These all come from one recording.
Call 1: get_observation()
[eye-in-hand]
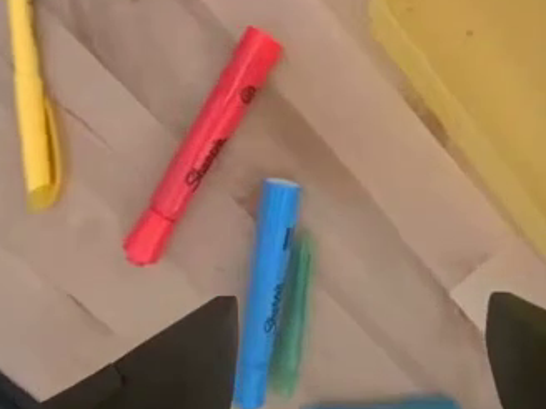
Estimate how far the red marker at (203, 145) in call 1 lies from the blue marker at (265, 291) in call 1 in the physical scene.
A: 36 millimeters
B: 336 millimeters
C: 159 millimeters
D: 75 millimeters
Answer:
D
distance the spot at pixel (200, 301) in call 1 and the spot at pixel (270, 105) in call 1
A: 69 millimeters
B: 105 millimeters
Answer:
B
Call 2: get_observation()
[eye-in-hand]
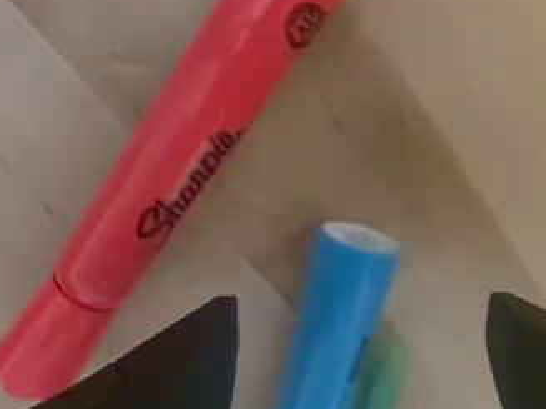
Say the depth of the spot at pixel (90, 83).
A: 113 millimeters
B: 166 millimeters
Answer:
A
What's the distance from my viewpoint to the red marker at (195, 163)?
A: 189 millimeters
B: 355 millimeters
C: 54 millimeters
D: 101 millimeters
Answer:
D
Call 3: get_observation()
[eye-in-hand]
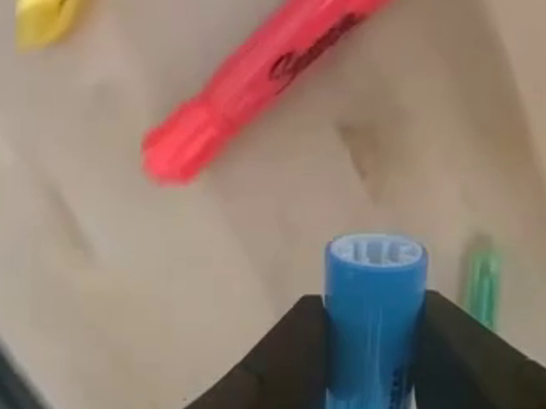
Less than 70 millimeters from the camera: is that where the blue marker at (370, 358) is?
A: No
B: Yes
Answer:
A
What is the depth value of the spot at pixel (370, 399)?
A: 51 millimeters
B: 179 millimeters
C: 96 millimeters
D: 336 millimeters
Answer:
C
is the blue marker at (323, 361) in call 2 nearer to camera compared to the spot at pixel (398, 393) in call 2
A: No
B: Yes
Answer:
B
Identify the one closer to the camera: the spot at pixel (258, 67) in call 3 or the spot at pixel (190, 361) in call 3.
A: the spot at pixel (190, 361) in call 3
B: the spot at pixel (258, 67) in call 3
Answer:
B
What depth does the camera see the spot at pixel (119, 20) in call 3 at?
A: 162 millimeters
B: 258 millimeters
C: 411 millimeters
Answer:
A
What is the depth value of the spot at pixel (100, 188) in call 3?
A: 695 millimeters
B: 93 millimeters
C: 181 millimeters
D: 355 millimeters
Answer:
C
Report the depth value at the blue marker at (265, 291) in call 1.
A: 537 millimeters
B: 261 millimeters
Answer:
B
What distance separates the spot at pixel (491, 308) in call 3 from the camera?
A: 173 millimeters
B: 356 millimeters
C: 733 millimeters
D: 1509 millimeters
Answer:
A
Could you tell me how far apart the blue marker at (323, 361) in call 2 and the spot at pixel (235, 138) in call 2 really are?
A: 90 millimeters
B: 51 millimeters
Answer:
B
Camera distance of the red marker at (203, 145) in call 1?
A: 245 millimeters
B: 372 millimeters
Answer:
A
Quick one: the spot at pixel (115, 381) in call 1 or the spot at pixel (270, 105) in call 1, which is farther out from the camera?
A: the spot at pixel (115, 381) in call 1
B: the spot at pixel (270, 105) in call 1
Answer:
B
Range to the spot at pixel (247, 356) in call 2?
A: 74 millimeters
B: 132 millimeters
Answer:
B
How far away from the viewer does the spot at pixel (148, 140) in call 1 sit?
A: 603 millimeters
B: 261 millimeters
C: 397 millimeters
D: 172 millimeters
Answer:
B
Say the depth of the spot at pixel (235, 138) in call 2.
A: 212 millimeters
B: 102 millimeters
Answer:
B
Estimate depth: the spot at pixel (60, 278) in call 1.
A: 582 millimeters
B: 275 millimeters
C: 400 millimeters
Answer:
B
